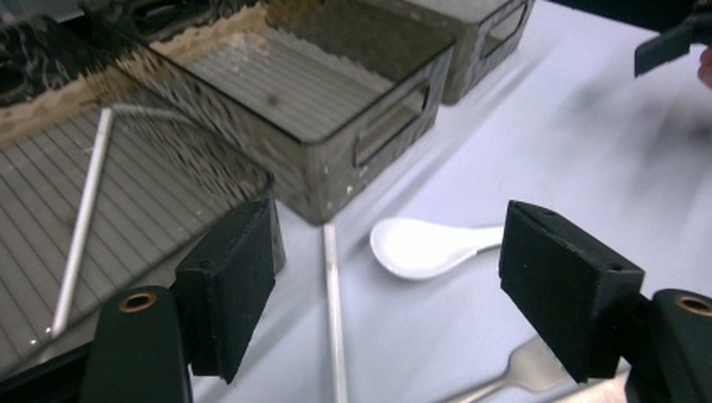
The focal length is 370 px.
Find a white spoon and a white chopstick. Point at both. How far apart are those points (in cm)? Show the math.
White spoon: at (427, 247), depth ≈ 23.4 cm
White chopstick: at (335, 309), depth ≈ 21.3 cm
Difference across the image ≈ 6.7 cm
Depth difference = 23.4 - 21.3 = 2.1 cm
Distance = sqrt(difference across the image^2 + depth difference^2) = sqrt(6.7^2 + 2.1^2) = 7.0 cm
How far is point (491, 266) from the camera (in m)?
0.23
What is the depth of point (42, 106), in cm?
29.7
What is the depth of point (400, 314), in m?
0.21
